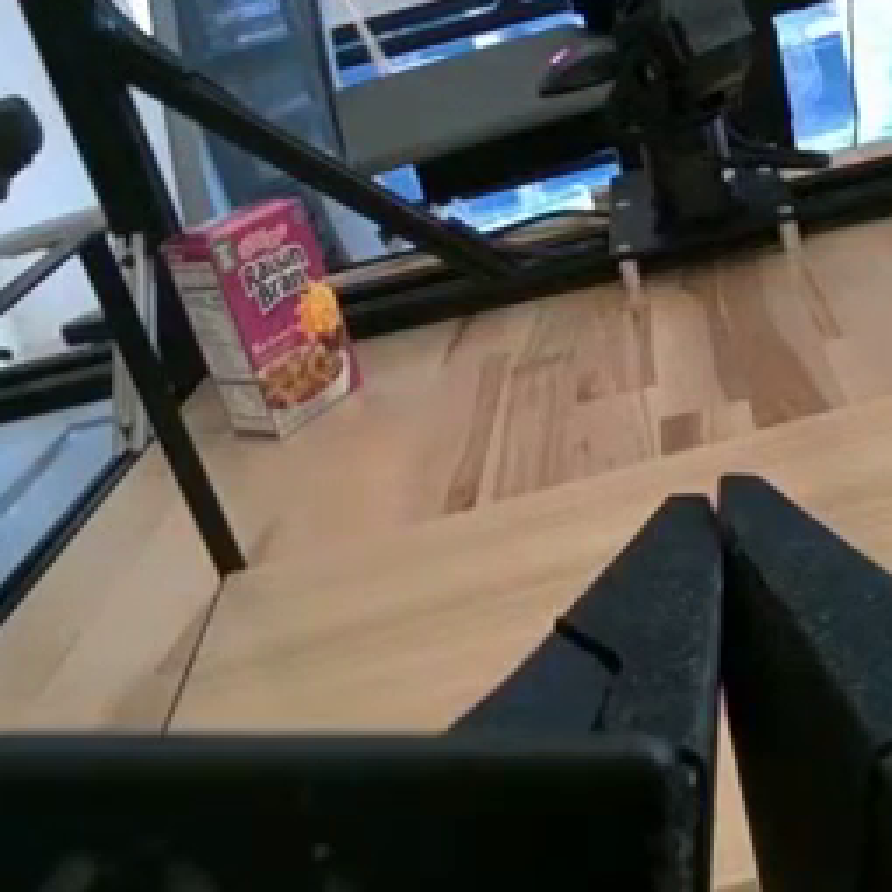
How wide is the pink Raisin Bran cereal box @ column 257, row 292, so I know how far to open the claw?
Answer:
Around 78 mm
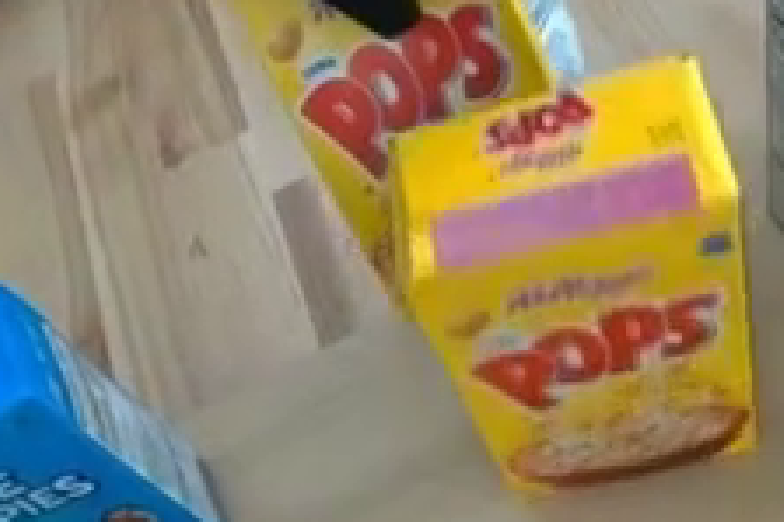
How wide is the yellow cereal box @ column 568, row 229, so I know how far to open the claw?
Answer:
Around 71 mm
